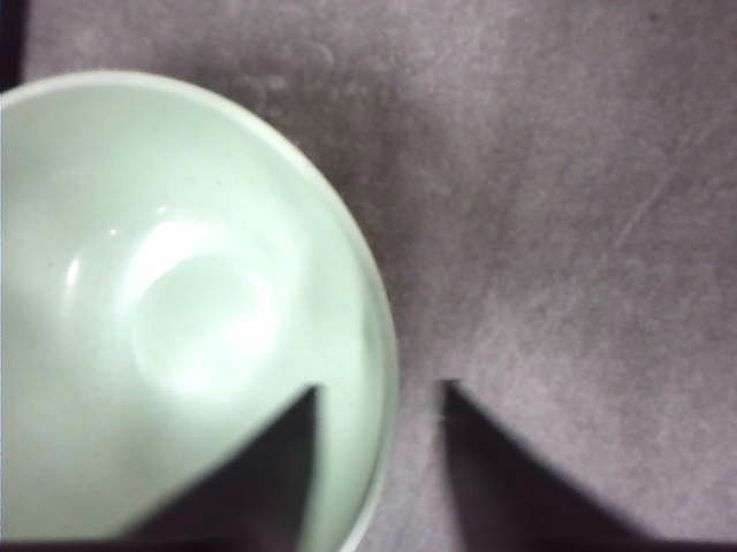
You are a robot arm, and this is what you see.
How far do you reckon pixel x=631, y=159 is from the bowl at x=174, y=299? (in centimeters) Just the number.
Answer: 14.7
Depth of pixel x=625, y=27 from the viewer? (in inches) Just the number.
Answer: 5.9
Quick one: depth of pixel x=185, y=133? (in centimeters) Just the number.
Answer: 13.0
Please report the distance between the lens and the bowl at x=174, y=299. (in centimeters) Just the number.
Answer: 17.1
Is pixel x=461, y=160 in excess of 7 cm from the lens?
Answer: Yes.
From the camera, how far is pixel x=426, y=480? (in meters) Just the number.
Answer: 0.163
